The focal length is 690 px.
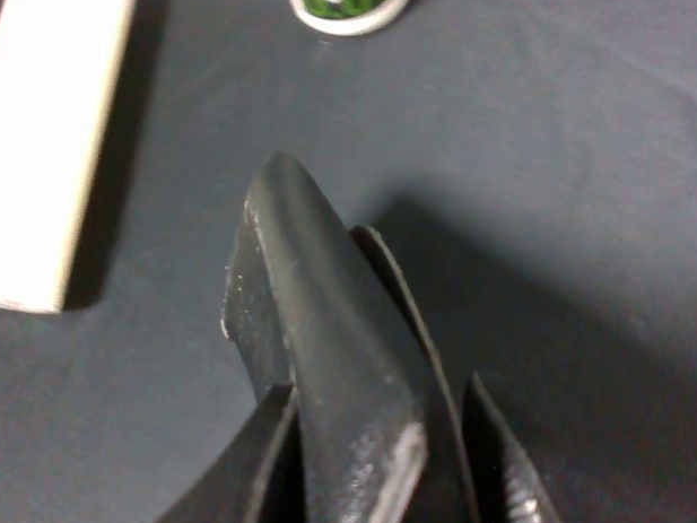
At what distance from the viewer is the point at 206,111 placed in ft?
1.020

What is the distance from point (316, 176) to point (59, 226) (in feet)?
0.345

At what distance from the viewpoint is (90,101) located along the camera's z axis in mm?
289

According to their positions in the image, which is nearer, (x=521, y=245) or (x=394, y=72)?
(x=521, y=245)

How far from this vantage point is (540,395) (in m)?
0.250

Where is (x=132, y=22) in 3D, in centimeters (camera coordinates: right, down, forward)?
(-10.4, -11.5, 33.2)

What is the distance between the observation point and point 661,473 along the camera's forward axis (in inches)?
9.31

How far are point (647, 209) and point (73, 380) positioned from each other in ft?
0.780

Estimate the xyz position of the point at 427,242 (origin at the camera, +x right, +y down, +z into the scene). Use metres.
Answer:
(0.032, -0.008, 0.275)

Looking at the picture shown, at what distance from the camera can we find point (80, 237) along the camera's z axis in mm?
303

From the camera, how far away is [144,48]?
327 millimetres

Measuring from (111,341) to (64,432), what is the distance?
39 mm

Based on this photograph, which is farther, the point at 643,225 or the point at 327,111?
the point at 327,111

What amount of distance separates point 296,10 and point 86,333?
0.172m

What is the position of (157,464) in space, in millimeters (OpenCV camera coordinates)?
(-74, 79, 269)

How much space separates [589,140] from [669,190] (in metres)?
0.036

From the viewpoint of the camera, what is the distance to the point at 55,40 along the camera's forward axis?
0.290 m

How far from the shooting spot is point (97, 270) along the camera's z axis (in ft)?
0.975

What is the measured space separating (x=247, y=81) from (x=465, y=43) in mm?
98

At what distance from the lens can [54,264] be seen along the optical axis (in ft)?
0.896

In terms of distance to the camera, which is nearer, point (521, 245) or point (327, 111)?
point (521, 245)
